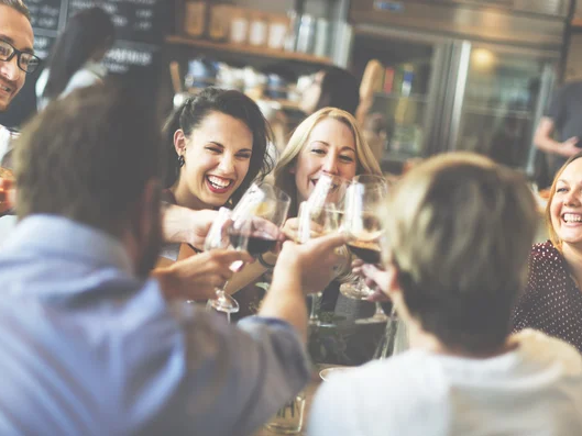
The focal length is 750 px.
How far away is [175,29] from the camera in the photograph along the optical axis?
17.3ft

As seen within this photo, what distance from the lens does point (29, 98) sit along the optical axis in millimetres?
2685

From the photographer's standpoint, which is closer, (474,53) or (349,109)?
(349,109)

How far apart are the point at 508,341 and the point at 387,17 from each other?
430 cm

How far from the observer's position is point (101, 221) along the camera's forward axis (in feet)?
2.85

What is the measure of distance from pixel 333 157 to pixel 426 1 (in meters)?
3.14

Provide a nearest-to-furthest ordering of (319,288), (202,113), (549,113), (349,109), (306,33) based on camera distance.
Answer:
(319,288) → (202,113) → (349,109) → (549,113) → (306,33)

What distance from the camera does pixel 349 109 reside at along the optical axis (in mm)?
2940

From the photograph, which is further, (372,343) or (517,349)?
(372,343)

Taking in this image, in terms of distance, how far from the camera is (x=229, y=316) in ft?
5.52

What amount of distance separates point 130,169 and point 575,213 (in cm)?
163

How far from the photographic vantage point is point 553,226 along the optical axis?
2.22 meters

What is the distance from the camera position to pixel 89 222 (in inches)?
33.9

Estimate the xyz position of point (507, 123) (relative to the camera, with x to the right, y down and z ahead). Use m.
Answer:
(1.61, -0.70, 5.62)

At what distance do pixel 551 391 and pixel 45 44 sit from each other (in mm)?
4810

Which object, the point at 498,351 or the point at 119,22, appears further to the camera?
the point at 119,22

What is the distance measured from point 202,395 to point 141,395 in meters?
0.07

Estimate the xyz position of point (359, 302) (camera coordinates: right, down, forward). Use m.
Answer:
(0.16, 0.20, 1.82)

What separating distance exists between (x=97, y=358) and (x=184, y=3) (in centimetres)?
478

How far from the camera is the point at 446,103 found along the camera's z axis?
17.6 feet

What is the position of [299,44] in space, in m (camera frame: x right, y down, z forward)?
(0.06, -1.22, 5.29)

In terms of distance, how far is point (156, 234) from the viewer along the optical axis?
931 millimetres

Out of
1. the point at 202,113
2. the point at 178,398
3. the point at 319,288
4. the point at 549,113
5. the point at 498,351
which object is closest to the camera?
the point at 178,398
